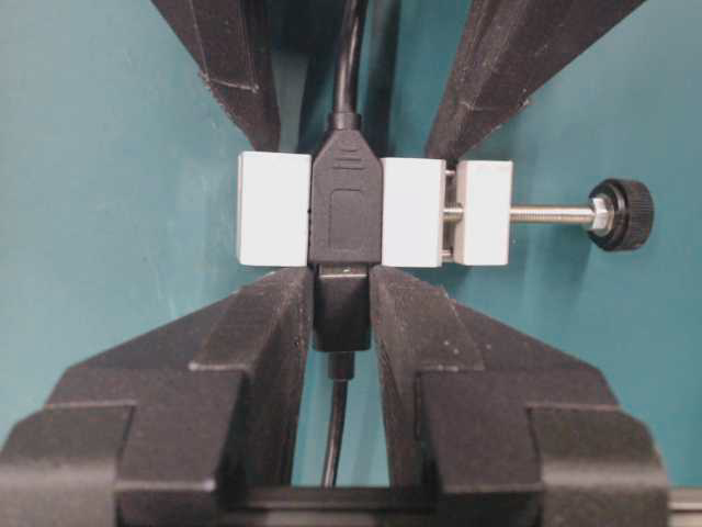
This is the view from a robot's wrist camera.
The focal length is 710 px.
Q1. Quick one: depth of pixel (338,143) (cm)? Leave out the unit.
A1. 15.8

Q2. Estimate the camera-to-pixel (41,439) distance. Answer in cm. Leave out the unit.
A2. 6.8

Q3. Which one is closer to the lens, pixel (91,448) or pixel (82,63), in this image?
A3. pixel (91,448)

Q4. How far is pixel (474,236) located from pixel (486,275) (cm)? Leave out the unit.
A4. 2.9

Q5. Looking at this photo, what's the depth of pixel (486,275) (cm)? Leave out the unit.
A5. 18.0

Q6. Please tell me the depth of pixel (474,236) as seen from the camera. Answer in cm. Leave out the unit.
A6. 15.3

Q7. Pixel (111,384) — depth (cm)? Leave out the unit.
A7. 7.8

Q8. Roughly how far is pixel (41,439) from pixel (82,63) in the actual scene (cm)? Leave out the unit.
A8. 10.5

